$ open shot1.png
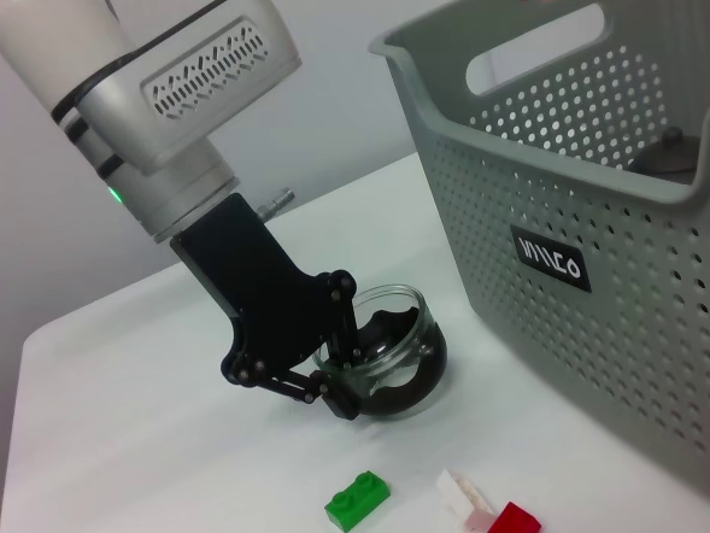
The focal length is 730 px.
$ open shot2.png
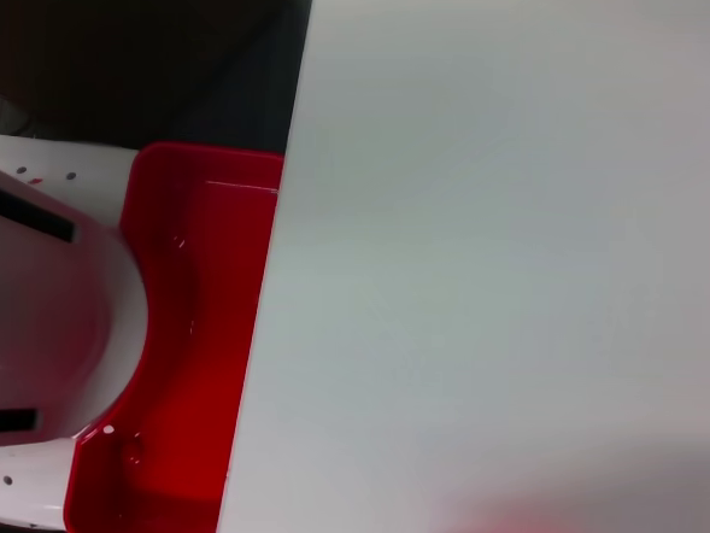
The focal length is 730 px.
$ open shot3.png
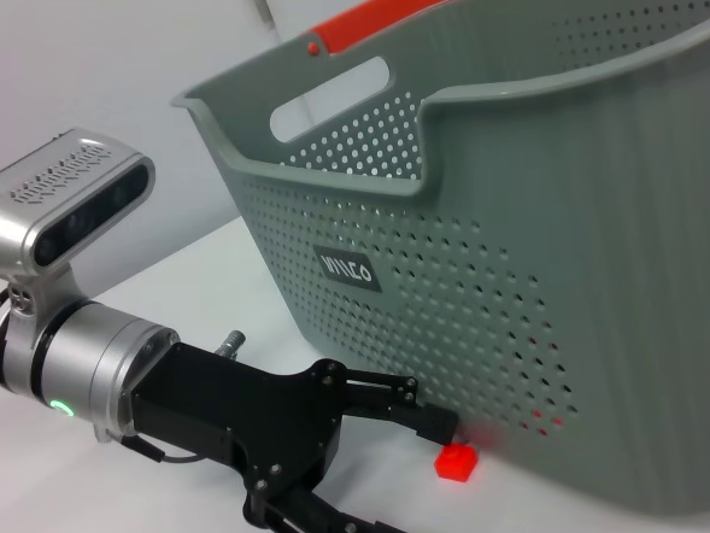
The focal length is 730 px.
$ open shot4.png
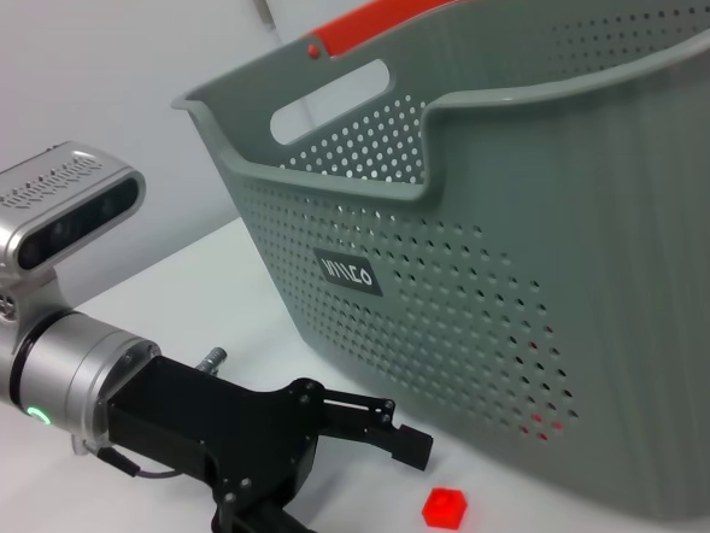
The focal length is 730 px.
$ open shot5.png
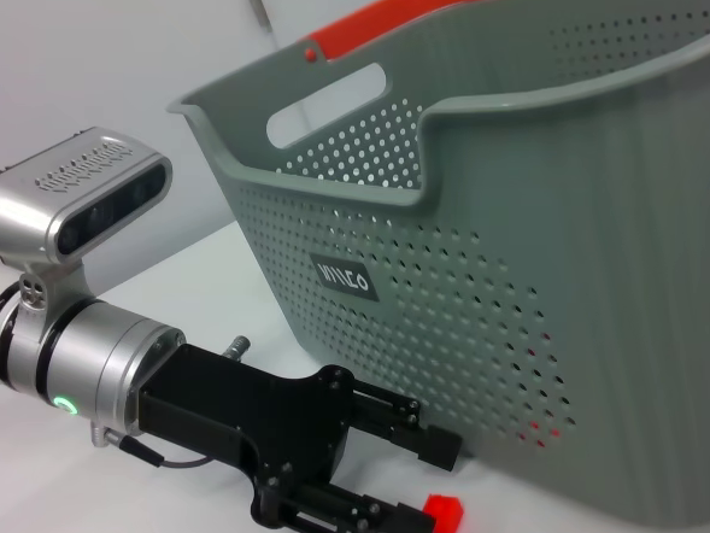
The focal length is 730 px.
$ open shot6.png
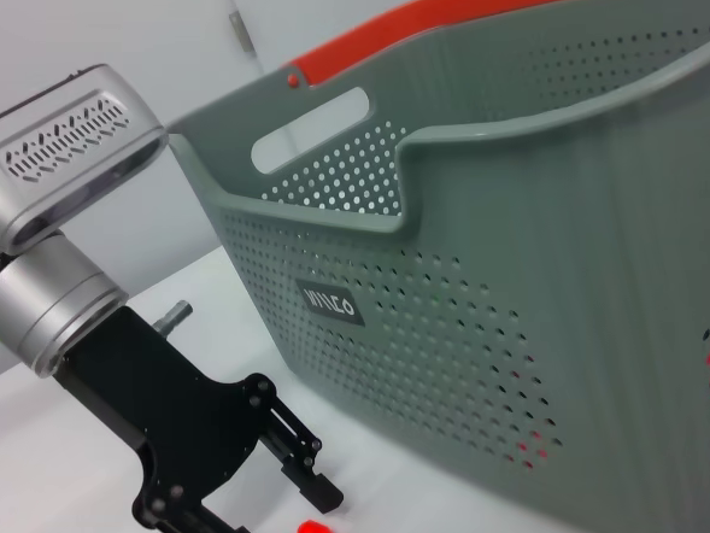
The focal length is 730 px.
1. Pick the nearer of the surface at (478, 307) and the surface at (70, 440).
the surface at (478, 307)
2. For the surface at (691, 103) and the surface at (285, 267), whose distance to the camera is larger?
the surface at (285, 267)
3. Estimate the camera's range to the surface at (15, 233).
29.0cm
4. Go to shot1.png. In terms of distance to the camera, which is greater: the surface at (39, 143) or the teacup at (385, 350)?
the surface at (39, 143)
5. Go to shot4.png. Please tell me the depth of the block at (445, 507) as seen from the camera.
34.9cm
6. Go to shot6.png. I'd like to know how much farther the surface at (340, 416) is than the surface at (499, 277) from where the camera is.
20.5cm
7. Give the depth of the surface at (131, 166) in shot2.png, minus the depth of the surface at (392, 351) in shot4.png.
27.3cm
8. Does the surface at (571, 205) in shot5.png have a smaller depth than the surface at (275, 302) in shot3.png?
yes
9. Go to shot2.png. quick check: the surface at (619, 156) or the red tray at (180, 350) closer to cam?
the surface at (619, 156)
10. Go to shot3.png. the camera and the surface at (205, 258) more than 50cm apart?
yes
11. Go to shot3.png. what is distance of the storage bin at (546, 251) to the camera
25.1cm
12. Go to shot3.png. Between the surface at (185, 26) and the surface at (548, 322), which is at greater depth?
the surface at (185, 26)
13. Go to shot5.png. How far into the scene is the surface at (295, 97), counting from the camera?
51.7cm
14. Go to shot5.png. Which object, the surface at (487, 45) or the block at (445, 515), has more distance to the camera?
the surface at (487, 45)
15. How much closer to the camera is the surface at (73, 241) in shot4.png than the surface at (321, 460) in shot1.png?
8.6cm
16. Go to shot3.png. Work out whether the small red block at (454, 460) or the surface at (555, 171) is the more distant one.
the small red block at (454, 460)
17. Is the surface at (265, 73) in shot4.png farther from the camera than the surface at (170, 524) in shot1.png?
yes
